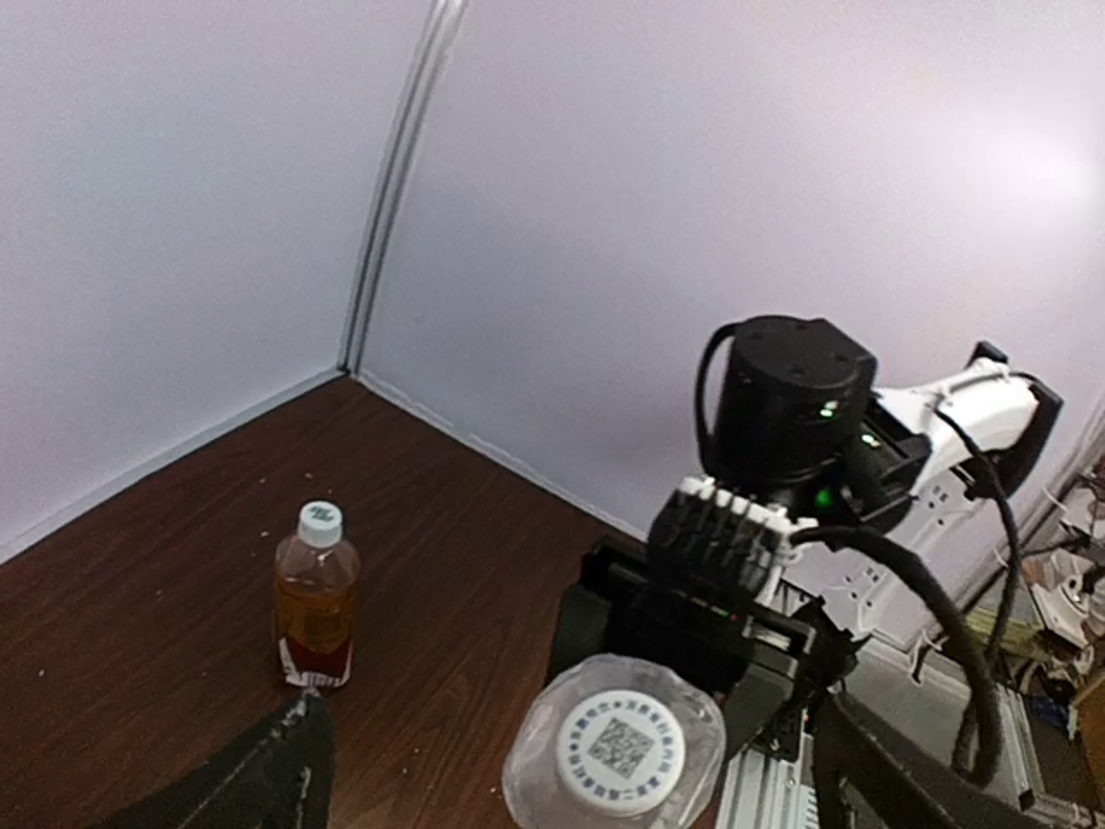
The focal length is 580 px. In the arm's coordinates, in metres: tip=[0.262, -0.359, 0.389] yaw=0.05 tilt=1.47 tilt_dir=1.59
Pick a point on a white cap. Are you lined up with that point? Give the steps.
White cap: at (320, 518)
Going straight down, the gripper lands: below the image
Offset right in the image ≈ -0.115 m
Offset up in the image ≈ 0.233 m
Image right, in the arm's axes = (cos(yaw), sin(yaw)) = (cos(0.05), sin(0.05)) = (0.999, 0.050)
Image up, in the arm's axes = (-sin(yaw), cos(yaw)) = (-0.050, 0.999)
Move = offset right · image right + offset up · image up = -0.115 · (0.999, 0.050) + 0.233 · (-0.050, 0.999) = (-0.127, 0.227) m
Target = tip + move = (0.262, -0.359) + (-0.127, 0.227) = (0.135, -0.132) m
Distance to move = √((-0.127)² + 0.227²) = 0.260 m
Lined up (within 0.02 m)? 0.260 ≥ 0.02, so no
